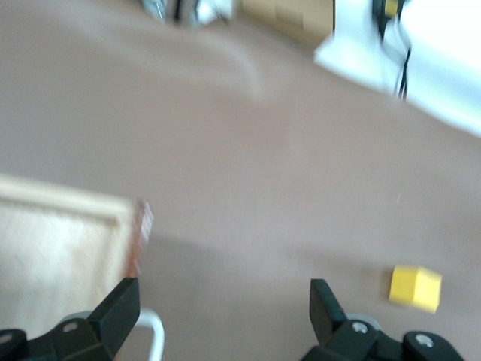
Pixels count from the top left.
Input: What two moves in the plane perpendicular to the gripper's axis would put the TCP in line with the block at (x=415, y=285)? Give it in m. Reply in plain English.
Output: The alignment correction needed for the block at (x=415, y=285) in the gripper's frame is 0.272 m right and 0.116 m down.
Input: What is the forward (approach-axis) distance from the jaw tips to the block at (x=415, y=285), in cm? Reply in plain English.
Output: Along where the gripper points, the separation between its tips and the block at (x=415, y=285) is 26.7 cm.
